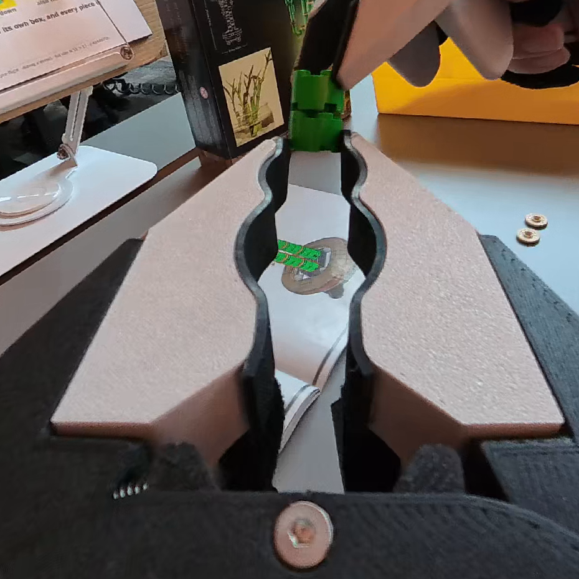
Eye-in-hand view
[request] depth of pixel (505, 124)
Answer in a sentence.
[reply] From the lens, pixel (505, 124) is about 20.7 in away.
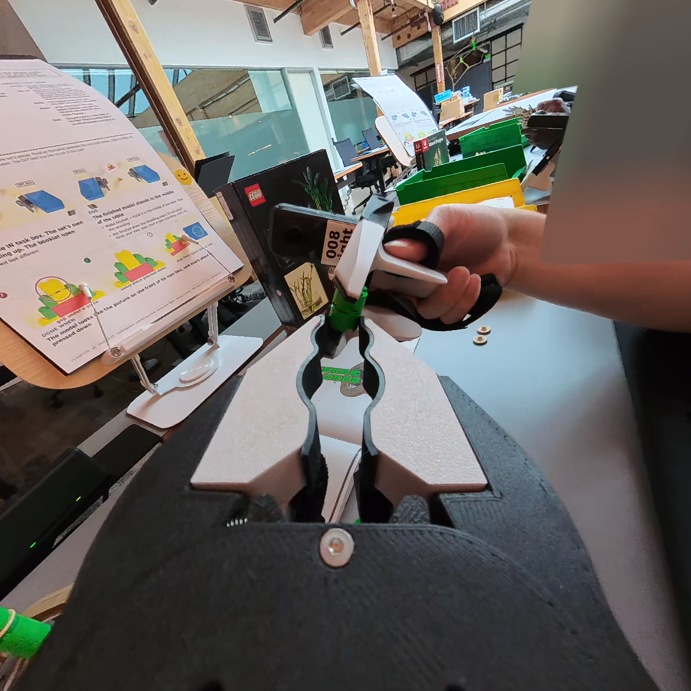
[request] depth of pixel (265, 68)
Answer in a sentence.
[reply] From the lens, pixel (265, 68) is about 188.8 in away.
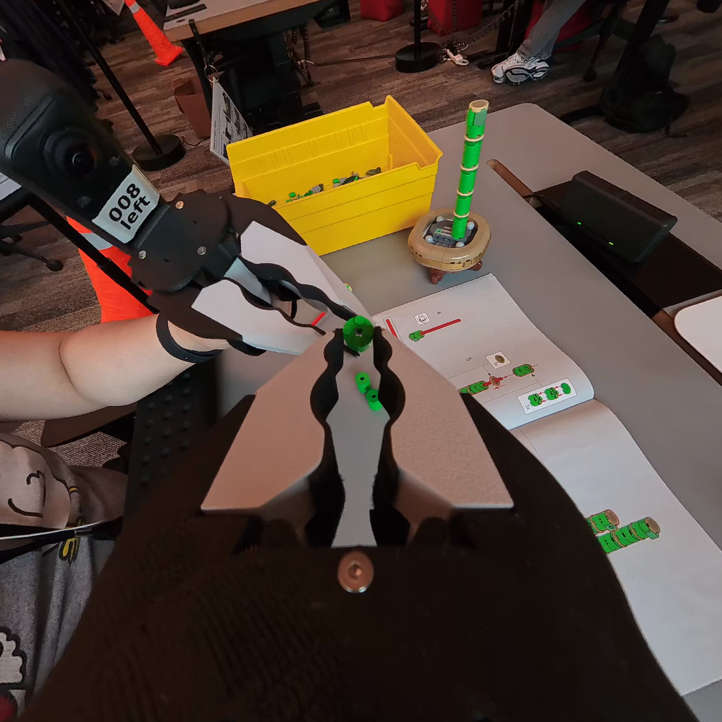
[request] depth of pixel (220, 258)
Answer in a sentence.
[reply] From the lens, pixel (220, 258) is about 7.6 in away.
